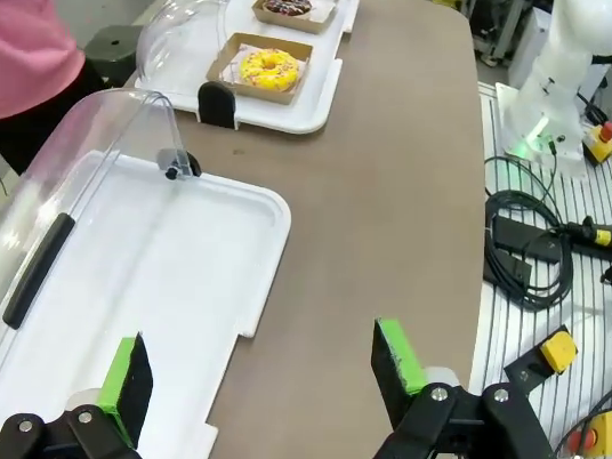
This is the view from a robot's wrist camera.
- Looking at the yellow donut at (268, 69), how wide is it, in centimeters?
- 8.8cm
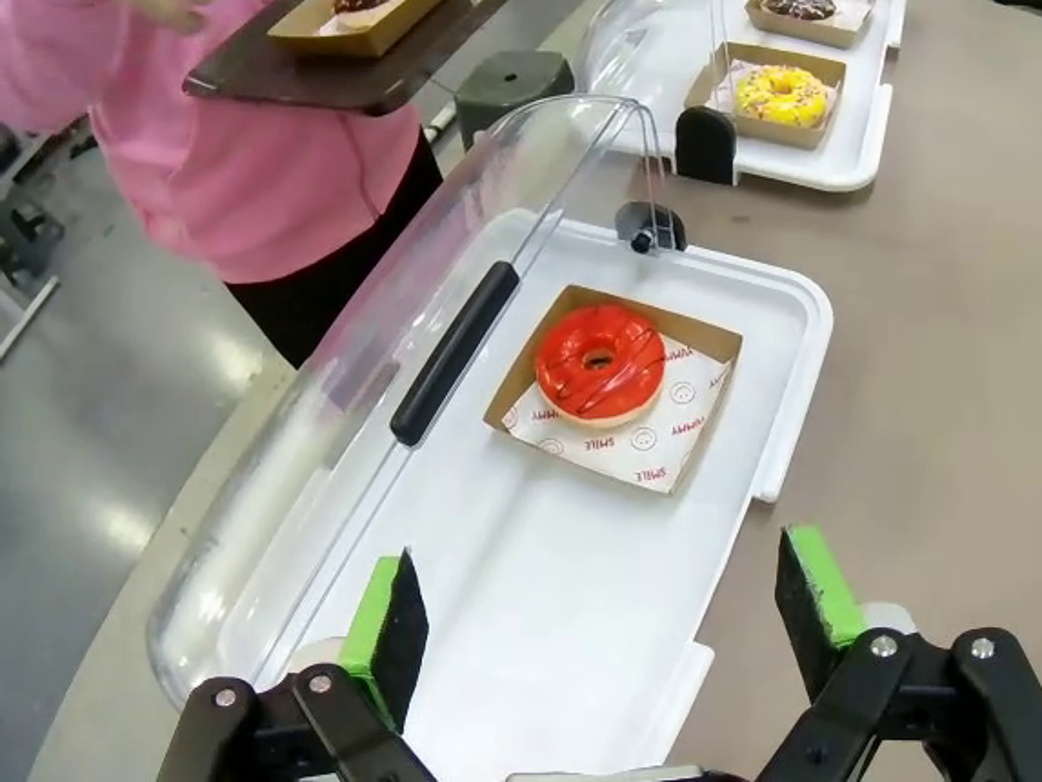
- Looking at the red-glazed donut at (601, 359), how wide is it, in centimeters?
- 9.0cm
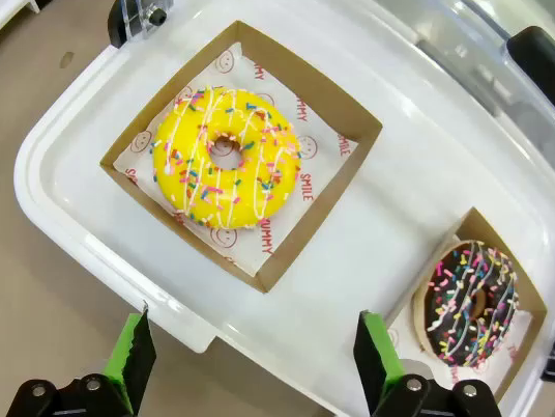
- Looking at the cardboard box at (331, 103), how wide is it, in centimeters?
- 13.3cm
